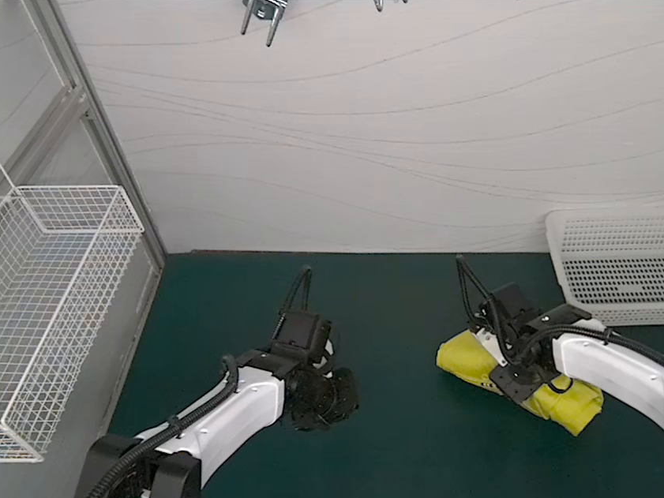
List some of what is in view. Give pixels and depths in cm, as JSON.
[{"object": "white plastic perforated basket", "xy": [661, 266], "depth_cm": 122.1}]
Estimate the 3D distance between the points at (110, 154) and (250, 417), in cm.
69.1
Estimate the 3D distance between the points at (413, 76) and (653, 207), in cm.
56.3
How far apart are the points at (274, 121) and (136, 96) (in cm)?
22.7
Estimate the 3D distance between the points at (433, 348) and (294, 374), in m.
0.403
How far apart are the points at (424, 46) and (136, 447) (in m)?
0.734
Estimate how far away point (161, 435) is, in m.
0.510
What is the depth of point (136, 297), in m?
1.191
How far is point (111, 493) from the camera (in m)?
0.491
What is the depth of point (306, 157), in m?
1.084
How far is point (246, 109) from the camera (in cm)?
101.2
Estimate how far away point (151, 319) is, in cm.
114.9
